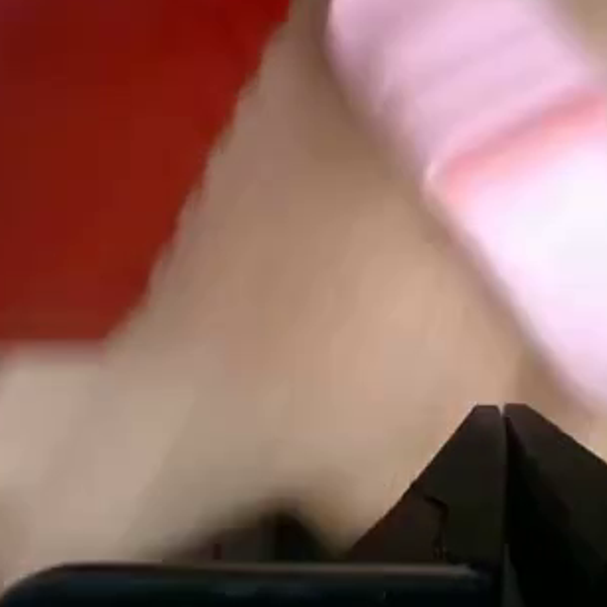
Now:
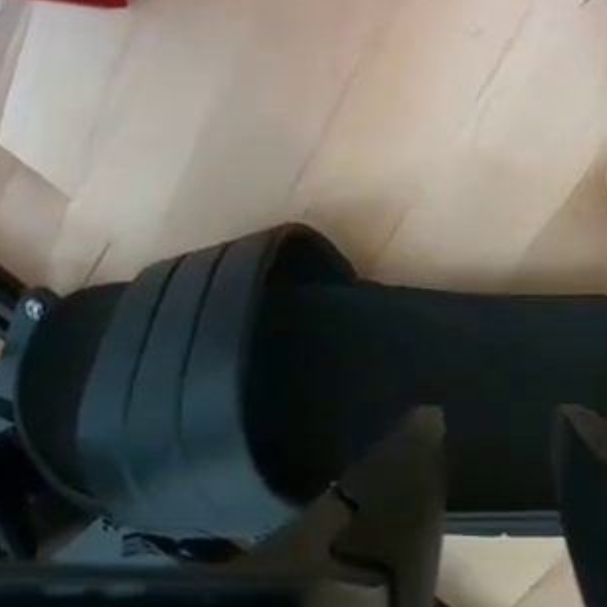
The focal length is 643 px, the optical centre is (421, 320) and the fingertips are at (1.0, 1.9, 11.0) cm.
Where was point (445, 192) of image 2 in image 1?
[389, 456]
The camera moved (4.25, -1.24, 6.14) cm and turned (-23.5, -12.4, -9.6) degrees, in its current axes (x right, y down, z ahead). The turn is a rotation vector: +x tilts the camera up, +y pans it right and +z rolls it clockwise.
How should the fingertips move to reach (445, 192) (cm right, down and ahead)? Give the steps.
Same point in image 1: (389, 456)
Lens distortion: small
Without the rotation = (389, 456) rotated by (23.5, 12.4, 9.6) degrees = (531, 193)
Shift in x = 531 - 445 = 86 px
Pixels from centre = 531 - 421 = 110 px
Depth = (focal length * move right - pixels from centre * move ahead) / shift = (643 * 4.25 - 110 * 6.14) / 86 = (2732.75 - 675.4) / 86 = 2057.35 / 86 = 23.9 cm
Right of the camera = (x - centre x) * depth / focal length = (445 - 421) * 23.9 / 643 = 0.9 cm
Down from the camera = (y - centre y) * depth / focal length = (192 - 320) * 23.9 / 643 = -4.8 cm
Offset = (right, down, depth) - fingertips = (0.9, -4.8, 23.9) - (1.0, 1.9, 11.0) = (-0.1, -6.7, 12.9) cm
Between the fingers? no
